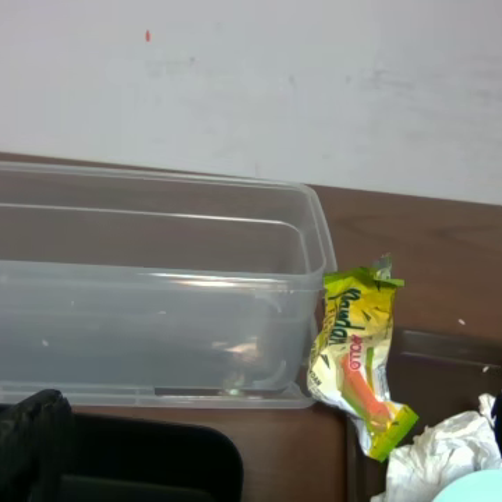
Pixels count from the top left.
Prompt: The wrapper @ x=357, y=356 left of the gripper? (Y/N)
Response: N

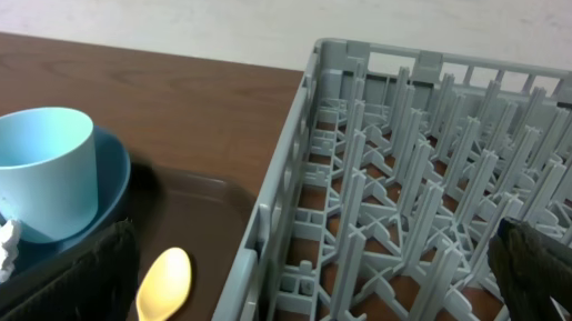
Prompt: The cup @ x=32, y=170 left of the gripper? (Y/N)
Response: Y

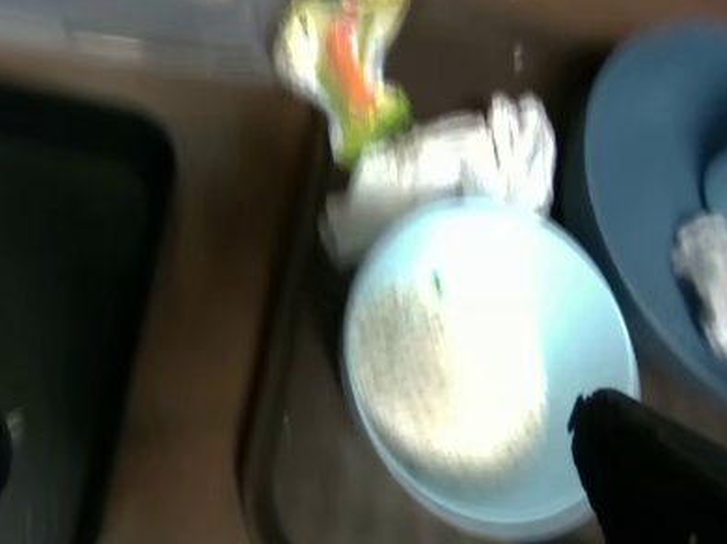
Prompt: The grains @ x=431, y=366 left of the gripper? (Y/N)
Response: N

